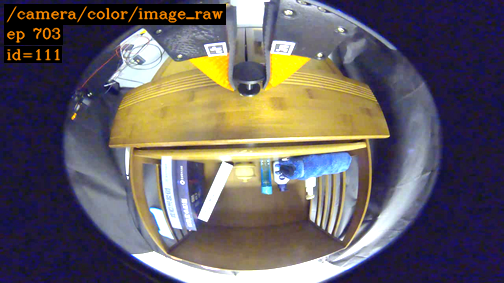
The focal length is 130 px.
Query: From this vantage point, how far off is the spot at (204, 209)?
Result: The camera is 32.5 centimetres from the spot at (204, 209).
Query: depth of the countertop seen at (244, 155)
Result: Maybe 20.2 centimetres.
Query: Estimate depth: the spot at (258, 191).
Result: Roughly 51.0 centimetres.
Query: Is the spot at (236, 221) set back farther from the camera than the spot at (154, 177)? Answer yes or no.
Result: no
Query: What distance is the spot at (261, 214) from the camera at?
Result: Roughly 48.1 centimetres from the viewpoint.
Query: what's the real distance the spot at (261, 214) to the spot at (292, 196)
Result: That's roughly 17.2 centimetres.
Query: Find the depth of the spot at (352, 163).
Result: 51.0 centimetres from the camera.
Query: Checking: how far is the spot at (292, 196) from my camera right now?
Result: Its depth is about 50.1 centimetres.
